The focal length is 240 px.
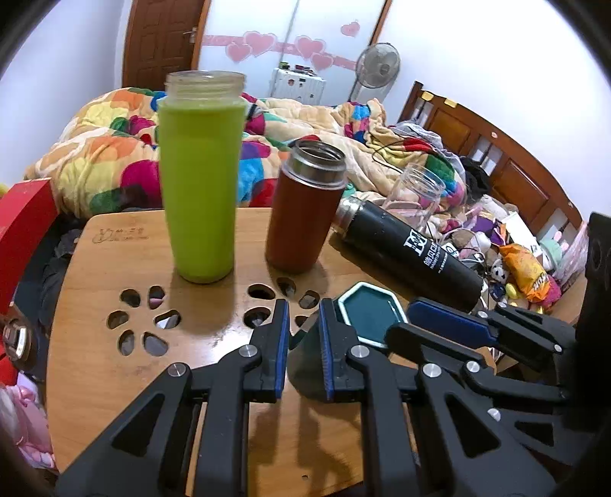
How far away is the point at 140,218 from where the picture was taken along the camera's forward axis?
0.812ft

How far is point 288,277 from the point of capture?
24.8 cm

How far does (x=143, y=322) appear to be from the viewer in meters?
0.17

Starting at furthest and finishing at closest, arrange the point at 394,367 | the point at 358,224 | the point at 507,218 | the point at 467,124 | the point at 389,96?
the point at 389,96 → the point at 467,124 → the point at 507,218 → the point at 358,224 → the point at 394,367

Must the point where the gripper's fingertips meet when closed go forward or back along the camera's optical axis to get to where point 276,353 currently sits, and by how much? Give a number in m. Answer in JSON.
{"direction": "back", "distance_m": 0.050}

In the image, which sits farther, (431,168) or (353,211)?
(431,168)

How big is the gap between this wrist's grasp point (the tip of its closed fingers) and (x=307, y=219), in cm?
9.2

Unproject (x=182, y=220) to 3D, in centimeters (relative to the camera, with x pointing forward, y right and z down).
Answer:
(16.0, -9.4, -2.0)

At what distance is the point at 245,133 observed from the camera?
1.912ft

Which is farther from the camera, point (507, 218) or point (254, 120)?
point (507, 218)

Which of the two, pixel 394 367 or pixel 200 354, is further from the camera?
pixel 200 354

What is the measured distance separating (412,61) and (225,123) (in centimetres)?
198.4

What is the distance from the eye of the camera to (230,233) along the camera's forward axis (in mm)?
198

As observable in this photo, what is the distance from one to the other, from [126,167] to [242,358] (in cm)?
47.4

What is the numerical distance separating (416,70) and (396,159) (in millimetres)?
1247

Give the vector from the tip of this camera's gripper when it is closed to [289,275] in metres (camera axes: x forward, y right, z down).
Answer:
(0.119, -0.017, -0.005)

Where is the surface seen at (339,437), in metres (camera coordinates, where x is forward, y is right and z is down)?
(0.141, 0.027, 0.152)

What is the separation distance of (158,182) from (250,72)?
5.972 feet

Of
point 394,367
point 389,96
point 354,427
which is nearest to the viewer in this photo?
point 394,367

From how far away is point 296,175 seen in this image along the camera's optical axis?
0.589ft

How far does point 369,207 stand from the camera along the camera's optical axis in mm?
271

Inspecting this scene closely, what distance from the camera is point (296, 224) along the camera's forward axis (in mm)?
205

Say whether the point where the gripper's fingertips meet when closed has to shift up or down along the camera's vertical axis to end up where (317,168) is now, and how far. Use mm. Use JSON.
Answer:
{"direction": "up", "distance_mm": 95}

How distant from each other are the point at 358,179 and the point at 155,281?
574 mm

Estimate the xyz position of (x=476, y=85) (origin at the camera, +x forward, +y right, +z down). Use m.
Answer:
(0.862, 1.024, -0.969)

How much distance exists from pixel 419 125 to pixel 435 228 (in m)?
1.06

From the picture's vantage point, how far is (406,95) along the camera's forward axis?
1.43 m
